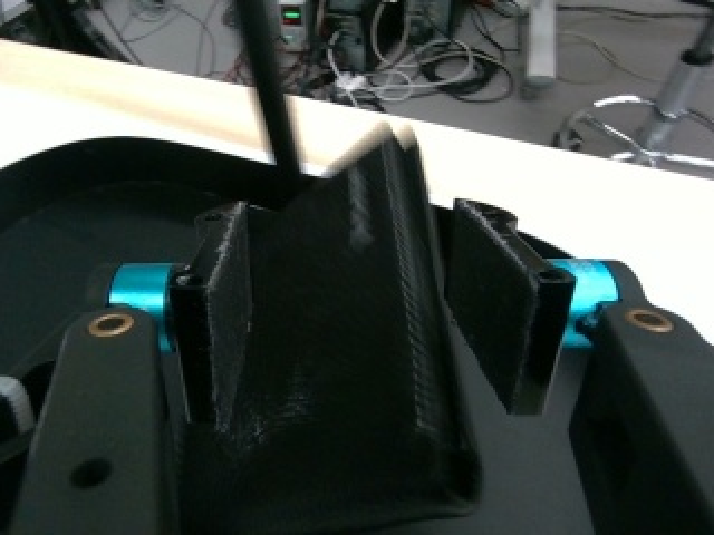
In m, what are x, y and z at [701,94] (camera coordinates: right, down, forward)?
(0.854, -0.431, 1.287)

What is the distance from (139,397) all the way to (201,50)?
172.3cm

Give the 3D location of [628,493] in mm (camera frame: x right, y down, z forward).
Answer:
(36, 30, 68)

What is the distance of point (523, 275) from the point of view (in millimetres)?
86

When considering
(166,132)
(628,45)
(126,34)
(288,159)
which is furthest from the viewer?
(126,34)

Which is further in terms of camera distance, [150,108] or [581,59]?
[581,59]

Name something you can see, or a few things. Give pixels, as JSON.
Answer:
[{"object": "black pouch", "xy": [346, 368]}]

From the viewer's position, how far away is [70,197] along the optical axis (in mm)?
232

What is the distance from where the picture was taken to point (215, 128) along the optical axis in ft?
0.902

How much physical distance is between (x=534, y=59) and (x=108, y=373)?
1.438m

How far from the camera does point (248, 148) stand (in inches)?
10.32

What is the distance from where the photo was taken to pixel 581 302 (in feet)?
0.284

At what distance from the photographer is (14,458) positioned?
5.8 centimetres

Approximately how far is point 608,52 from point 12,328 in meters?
1.598

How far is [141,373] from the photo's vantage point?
0.062 meters

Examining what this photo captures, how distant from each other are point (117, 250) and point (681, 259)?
245mm

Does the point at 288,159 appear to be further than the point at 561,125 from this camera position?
No

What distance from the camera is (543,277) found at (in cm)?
8.3
